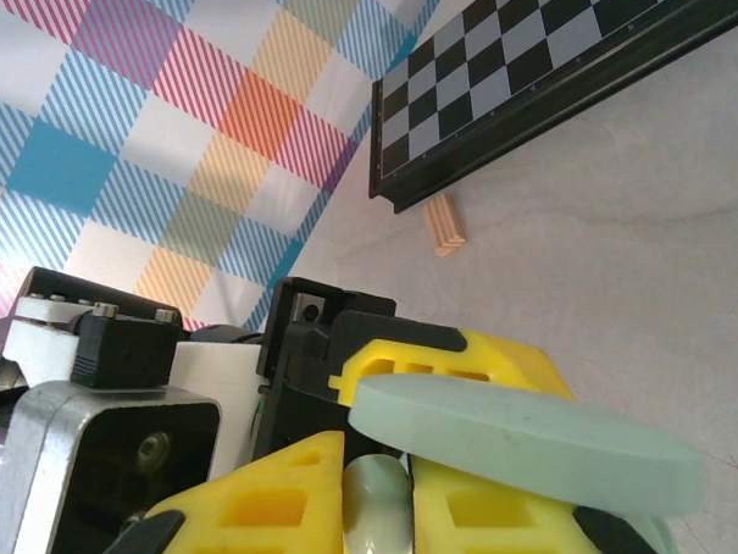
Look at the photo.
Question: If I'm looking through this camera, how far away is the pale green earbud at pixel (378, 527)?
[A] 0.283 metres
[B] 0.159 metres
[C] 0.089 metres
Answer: C

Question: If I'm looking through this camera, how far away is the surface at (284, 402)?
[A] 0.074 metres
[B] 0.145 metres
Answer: B

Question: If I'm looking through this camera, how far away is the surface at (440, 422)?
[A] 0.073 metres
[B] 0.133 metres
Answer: A

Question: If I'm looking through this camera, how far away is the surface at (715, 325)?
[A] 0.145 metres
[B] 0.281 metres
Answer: B

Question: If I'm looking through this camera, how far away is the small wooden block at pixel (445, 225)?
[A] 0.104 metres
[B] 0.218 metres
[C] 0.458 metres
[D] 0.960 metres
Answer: C

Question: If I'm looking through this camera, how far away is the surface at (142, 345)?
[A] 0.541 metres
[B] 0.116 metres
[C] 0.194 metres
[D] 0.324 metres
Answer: B

